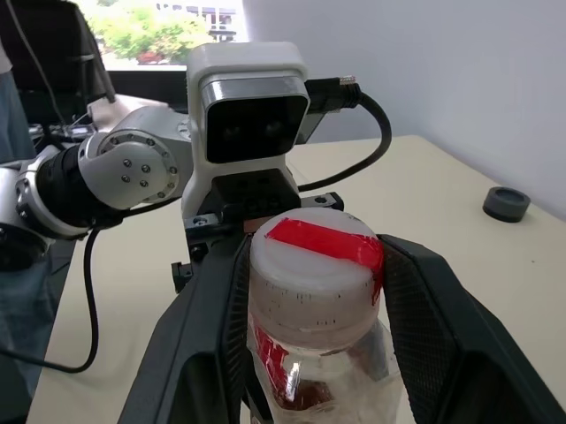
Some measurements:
Input: Tell me the distance from the camera to the spot at x=252, y=278. A rough figure will do.
Output: 0.09 metres
Input: Check which of the spot at x=319, y=384 and the spot at x=95, y=220 is farther from the camera.
Output: The spot at x=95, y=220
Input: Does the spot at x=61, y=236 lie farther from the camera than the spot at x=393, y=309? Return a boolean.
Output: True
Input: How far away from the viewer does the spot at x=343, y=313 sit? A rough figure will do.
Output: 0.09 metres
Input: How far is the spot at x=38, y=394 from me, looking through this camera? A rough figure will do.
Output: 0.31 metres
Input: Distance, the spot at x=252, y=278 to the spot at x=393, y=309? A rough figure will do.
Output: 0.04 metres
Input: Quick check: how far is the spot at x=61, y=236 from the spot at x=95, y=220? A rough figure will do.
Output: 0.03 metres
